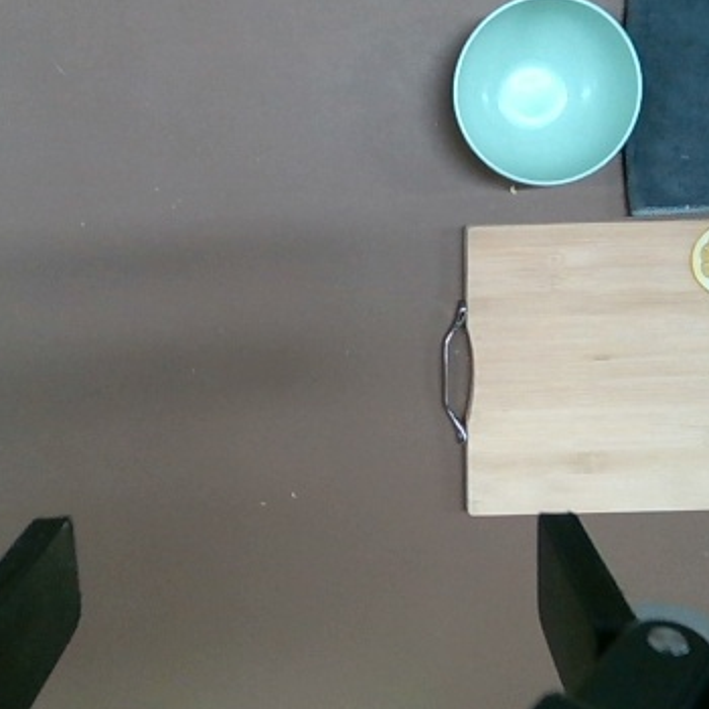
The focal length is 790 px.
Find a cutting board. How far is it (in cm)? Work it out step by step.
Pixel: (620, 361)
Edge pixels: (668, 220), (675, 512)
Apparent size = √((675 − 668)² + (512 − 220)²) = 292 px
Real size ≈ 23.9 cm
Depth = focal length × real size ÷ apparent size = 790 × 23.9 ÷ 292 = 64.7 cm
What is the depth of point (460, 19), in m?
0.595
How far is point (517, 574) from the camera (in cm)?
65.2
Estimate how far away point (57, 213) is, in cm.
61.2
